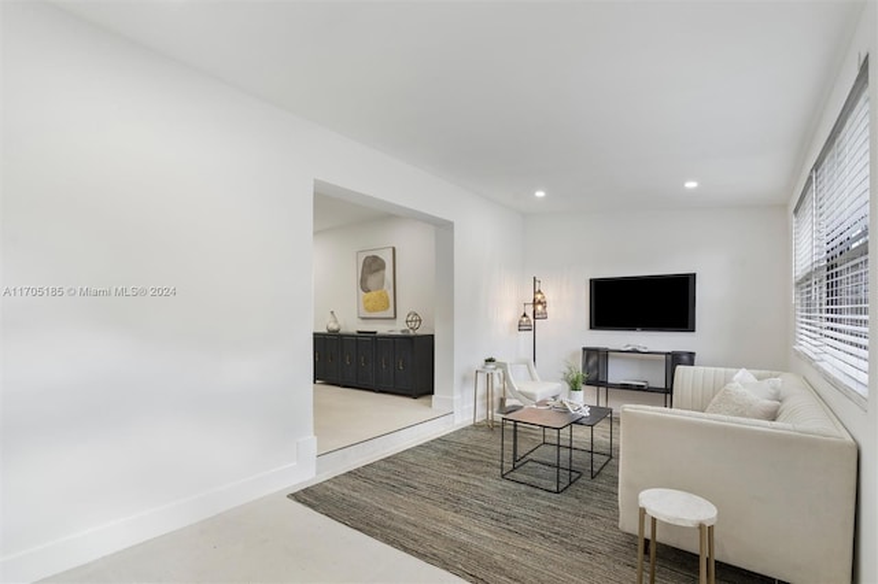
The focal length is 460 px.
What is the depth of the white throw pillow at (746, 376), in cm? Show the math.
Edges: (732, 377), (758, 380)
Physical span ≈ 21.1 cm
Span in the image = sqrt((758 - 732)^2 + (380 - 377)^2) = 26 px
Depth = focal length * physical span / span in the image = 460 * 21.1 / 26 = 373.3 cm
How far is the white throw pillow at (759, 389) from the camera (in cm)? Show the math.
Edges: (741, 384), (781, 384)
Physical span ≈ 28.4 cm
Span in the image = 781 - 741 = 40 px
Depth = focal length * physical span / span in the image = 460 * 28.4 / 40 = 326.6 cm
